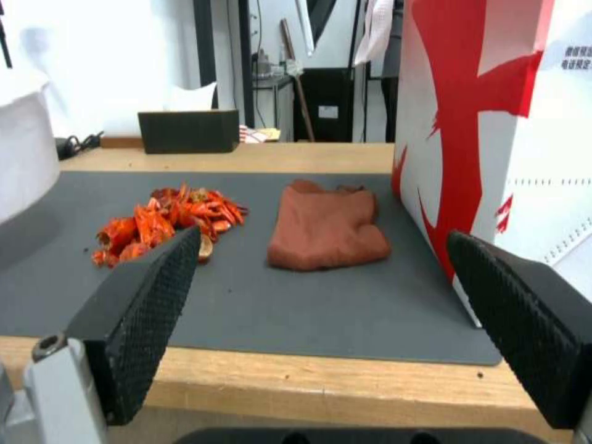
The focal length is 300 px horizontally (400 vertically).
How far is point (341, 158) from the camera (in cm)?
70.5
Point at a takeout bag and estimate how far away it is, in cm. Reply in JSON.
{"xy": [492, 165], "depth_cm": 22.6}
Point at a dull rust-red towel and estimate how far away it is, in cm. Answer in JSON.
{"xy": [325, 229], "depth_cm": 34.6}
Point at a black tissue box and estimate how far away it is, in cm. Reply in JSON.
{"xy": [169, 131], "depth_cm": 75.5}
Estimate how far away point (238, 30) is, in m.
1.20
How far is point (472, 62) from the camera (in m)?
0.24
